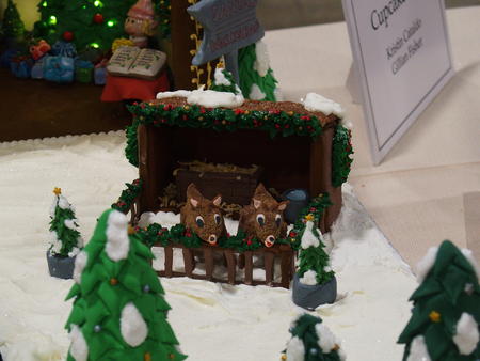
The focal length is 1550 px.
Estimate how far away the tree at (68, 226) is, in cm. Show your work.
Opposite edges: (60, 188), (60, 256)
Physical size ≈ 5.4 cm
Size in the image = 256 - 188 = 68 px
Distance = focal length × physical size / size in the image = 1550 × 5.4 / 68 = 123.1 cm
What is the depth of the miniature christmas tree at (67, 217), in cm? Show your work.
Opposite edges: (60, 188), (60, 256)
Physical size ≈ 5.4 cm
Size in the image = 256 - 188 = 68 px
Distance = focal length × physical size / size in the image = 1550 × 5.4 / 68 = 123.1 cm
